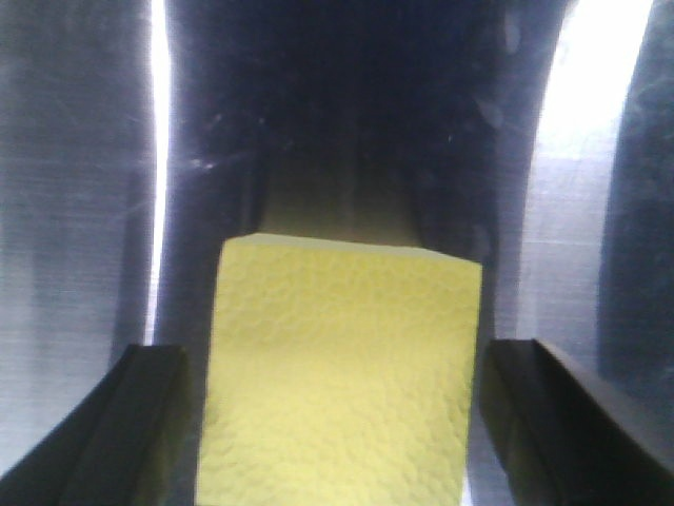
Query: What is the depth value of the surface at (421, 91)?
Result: 0.143 m
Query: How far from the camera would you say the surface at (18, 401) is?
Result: 0.145 m
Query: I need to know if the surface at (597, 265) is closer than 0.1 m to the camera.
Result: No
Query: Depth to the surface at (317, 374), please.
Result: 0.103 m
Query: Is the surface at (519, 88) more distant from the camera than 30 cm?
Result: No
